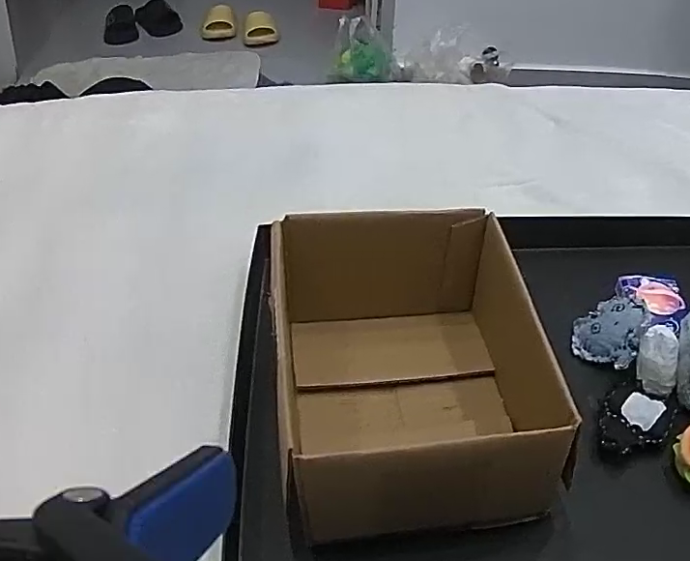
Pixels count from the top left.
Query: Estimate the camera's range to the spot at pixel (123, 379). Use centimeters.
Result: 51.4 centimeters
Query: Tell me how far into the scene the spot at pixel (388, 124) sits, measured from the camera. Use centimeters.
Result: 79.4 centimeters
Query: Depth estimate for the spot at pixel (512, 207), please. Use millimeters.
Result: 670 millimeters
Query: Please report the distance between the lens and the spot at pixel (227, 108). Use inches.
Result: 32.5 inches
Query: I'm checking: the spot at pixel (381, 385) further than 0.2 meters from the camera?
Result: Yep
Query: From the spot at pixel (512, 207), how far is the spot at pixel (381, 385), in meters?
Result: 0.267 meters
